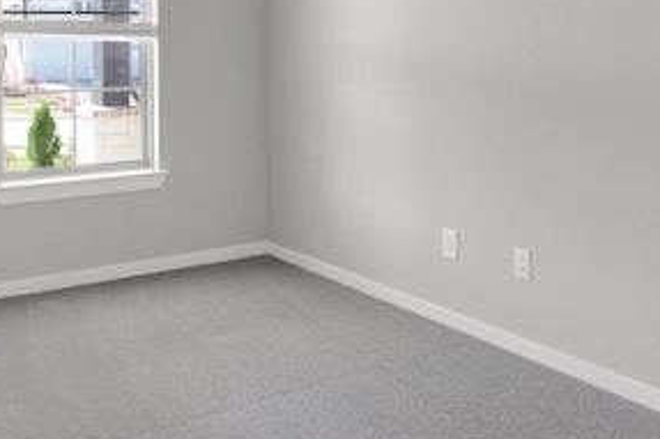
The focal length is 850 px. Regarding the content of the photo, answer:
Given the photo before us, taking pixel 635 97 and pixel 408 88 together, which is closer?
pixel 635 97

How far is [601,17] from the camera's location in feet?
9.80

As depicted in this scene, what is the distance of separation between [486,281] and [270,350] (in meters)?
0.92

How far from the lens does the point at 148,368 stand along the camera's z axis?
3.20 m

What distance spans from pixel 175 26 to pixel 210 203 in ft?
3.21

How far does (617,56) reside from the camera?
2.95 m

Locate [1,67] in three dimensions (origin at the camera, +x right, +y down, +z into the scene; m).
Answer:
(-1.55, -0.71, 3.79)

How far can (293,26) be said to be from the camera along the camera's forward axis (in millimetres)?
4464

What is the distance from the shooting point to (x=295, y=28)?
4452 millimetres

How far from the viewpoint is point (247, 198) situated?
4.75 m

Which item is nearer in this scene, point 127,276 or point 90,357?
point 90,357

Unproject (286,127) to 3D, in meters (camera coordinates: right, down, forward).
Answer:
(-0.24, -0.51, 4.62)

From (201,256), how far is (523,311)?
1.85 meters

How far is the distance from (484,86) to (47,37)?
2.08 meters

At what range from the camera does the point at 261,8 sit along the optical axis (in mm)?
4621

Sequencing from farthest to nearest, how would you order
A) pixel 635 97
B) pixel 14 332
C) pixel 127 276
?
1. pixel 127 276
2. pixel 14 332
3. pixel 635 97

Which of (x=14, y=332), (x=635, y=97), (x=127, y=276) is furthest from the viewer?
(x=127, y=276)

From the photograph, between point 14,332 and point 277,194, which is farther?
point 277,194

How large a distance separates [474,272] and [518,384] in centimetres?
59

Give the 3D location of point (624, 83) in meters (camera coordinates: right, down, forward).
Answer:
(0.98, -0.46, 2.95)

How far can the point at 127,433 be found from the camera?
268cm

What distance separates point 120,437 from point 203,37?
2421 millimetres

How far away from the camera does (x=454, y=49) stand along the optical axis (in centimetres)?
357
